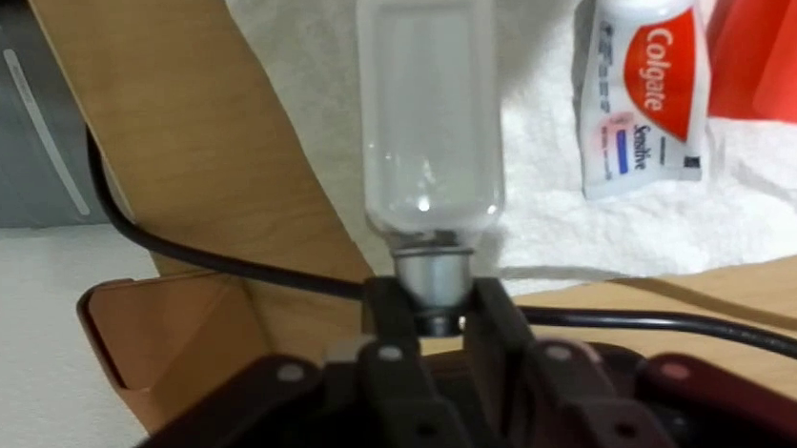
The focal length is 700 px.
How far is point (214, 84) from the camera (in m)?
0.235
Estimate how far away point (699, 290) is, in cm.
28.8
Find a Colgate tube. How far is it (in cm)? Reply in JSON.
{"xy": [645, 89], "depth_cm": 21.3}
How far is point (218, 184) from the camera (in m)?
0.264
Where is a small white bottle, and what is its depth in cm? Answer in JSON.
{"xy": [431, 113], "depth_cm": 15.5}
